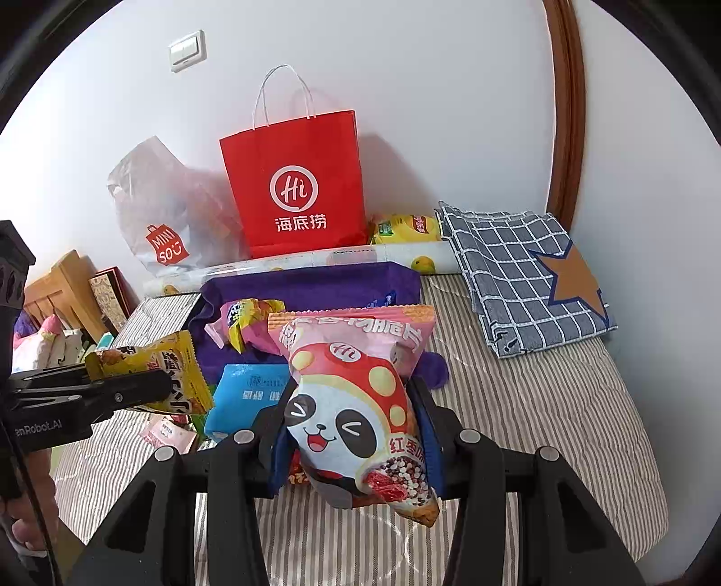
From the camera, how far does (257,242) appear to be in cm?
49.5

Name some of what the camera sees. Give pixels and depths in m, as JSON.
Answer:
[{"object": "striped bed", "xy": [541, 428], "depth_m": 0.240}, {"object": "pink panda snack bag", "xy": [356, 406], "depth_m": 0.082}, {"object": "blue checked cloth", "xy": [527, 275], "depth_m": 0.387}]

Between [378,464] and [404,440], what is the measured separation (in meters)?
0.011

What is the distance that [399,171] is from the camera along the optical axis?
0.507 meters

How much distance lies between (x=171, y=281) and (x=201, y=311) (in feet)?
0.470

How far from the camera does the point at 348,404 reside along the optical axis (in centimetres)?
8.3

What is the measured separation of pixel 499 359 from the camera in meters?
0.320

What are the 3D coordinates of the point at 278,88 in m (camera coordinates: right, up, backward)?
(-0.148, 0.430, -0.386)

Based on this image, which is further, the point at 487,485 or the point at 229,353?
the point at 229,353

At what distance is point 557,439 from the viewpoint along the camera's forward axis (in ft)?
0.736

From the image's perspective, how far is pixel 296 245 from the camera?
0.494m

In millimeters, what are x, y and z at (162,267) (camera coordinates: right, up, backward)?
(-405, 97, -476)

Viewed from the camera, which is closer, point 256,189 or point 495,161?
point 256,189

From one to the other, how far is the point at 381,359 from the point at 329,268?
1.190 ft

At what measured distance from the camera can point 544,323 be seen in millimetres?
320

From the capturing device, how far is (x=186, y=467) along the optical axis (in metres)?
0.063

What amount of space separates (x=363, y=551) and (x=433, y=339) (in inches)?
10.60

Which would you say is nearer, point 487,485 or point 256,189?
point 487,485
